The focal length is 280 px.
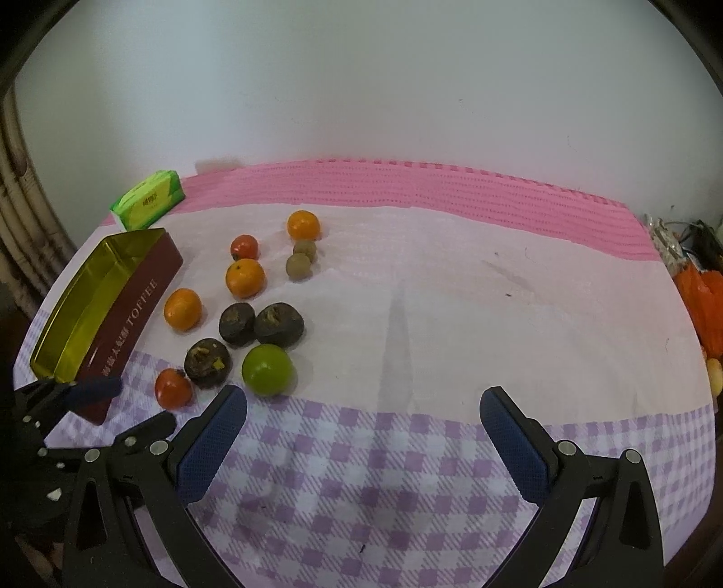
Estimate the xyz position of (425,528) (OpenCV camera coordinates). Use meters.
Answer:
(0.038, 0.138, 0.130)

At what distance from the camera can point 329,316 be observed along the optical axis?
0.233 metres

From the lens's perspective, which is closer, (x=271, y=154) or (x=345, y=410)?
(x=345, y=410)

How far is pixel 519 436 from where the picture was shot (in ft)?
0.232

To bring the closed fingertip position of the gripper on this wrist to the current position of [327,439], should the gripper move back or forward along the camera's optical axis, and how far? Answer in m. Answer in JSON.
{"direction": "forward", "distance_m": 0.042}

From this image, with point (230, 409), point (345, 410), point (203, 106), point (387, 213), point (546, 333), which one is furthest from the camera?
point (203, 106)

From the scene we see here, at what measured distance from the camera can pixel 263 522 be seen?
5.27 inches

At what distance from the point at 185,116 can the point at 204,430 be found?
58.6 cm

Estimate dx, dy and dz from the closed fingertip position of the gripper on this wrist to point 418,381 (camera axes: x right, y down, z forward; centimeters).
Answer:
(3.9, 1.7, 6.6)

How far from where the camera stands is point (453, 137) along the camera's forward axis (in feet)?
1.210

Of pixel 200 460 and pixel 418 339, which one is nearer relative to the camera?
pixel 200 460

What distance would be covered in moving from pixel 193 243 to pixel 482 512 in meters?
0.417

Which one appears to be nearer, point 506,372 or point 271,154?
point 506,372

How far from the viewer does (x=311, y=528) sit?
0.133 m

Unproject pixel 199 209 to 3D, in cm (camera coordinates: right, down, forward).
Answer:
(-26.6, -15.7, 37.2)

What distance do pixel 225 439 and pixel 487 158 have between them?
0.490 m

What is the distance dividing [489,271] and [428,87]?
29.8 cm

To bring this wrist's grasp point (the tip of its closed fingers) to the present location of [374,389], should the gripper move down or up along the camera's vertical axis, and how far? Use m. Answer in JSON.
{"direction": "down", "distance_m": 0.022}

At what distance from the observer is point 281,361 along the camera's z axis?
0.588 feet

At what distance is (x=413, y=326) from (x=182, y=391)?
0.632 ft

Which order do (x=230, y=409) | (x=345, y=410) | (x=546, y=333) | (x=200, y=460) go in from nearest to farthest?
(x=200, y=460), (x=230, y=409), (x=345, y=410), (x=546, y=333)

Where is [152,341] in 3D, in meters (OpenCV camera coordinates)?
(-0.214, 0.035, 0.221)

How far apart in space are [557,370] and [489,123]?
37.3cm

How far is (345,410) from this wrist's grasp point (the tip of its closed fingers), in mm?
67

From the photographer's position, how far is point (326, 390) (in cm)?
19.4

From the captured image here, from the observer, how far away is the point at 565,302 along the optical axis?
232 millimetres

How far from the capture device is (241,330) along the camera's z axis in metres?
0.206
